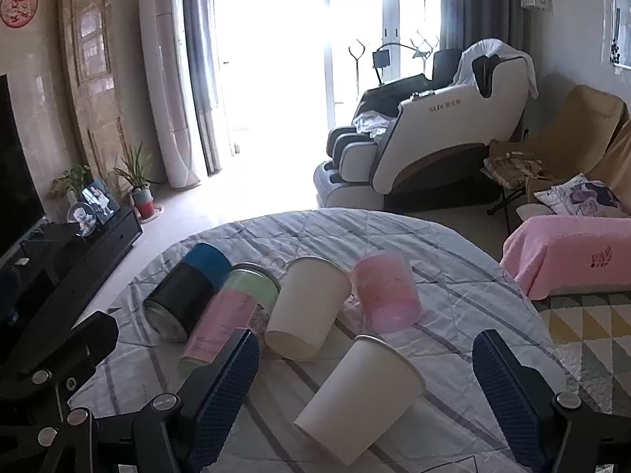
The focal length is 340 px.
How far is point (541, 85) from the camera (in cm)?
200.5
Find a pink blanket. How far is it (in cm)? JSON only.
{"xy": [550, 254], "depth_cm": 73.6}
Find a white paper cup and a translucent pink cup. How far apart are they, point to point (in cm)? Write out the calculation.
White paper cup: pixel (375, 384), depth ≈ 21.9 cm
Translucent pink cup: pixel (384, 281), depth ≈ 33.0 cm
Difference across the image ≈ 6.2 cm
Depth difference = 33.0 − 21.9 = 11.1 cm
Straight-line distance = √(difference across the image² + depth difference²) = √(6.2² + 11.1²) = 12.7 cm
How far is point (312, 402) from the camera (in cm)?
22.3
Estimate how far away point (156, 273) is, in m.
0.412
